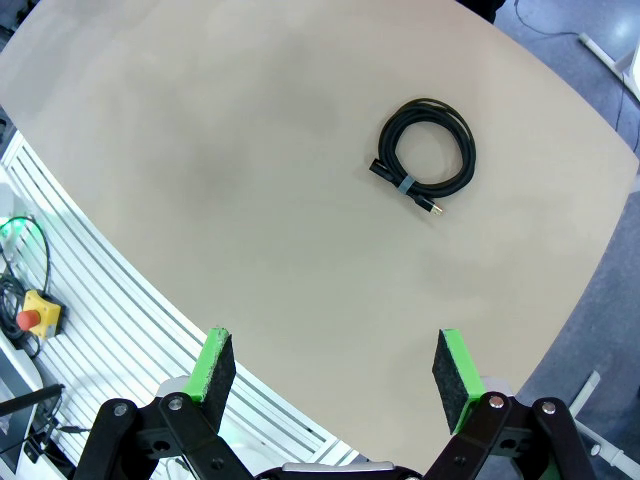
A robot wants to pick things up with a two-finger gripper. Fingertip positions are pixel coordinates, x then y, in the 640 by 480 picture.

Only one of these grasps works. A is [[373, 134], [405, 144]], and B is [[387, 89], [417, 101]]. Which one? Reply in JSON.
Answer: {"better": "A", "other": "finger_hits_object"}

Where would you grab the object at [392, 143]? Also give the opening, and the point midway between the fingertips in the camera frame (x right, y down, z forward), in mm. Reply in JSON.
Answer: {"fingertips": [[379, 120], [408, 139]], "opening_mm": 43, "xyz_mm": [90, -145, 427]}

